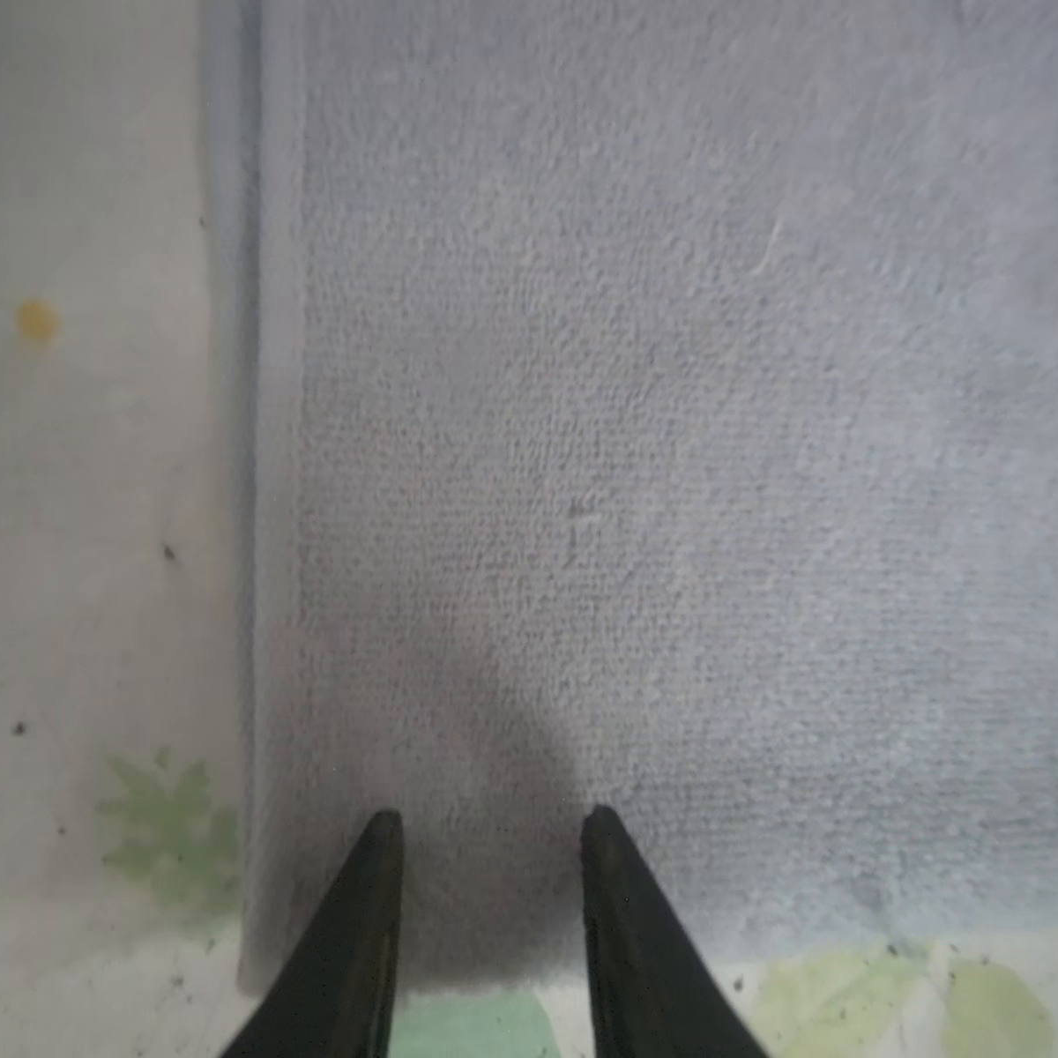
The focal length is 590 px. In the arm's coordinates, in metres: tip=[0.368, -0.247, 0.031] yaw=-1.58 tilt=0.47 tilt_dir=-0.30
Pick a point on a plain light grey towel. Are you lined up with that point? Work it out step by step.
Plain light grey towel: pixel (813, 343)
Going straight down, the gripper lands at: (481, 812)
Offset right in the image ≈ 0.056 m
Offset up in the image ≈ 0.078 m
Image right, in the arm's axes = (cos(yaw), sin(yaw)) = (cos(-1.58), sin(-1.58)) = (-0.009, -1.000)
Image up, in the arm's axes = (-sin(yaw), cos(yaw)) = (1.000, -0.009)
Move = offset right * image right + offset up * image up = 0.056 * (-0.009, -1.000) + 0.078 * (1.000, -0.009) = (0.077, -0.057) m
Target = tip + move = (0.368, -0.247) + (0.077, -0.057) = (0.445, -0.304) m
Length of the move = sqrt(0.077^2 + (-0.057)^2) = 0.096 m
Lined up (within 0.02 m)? 0.096 >= 0.02, so no
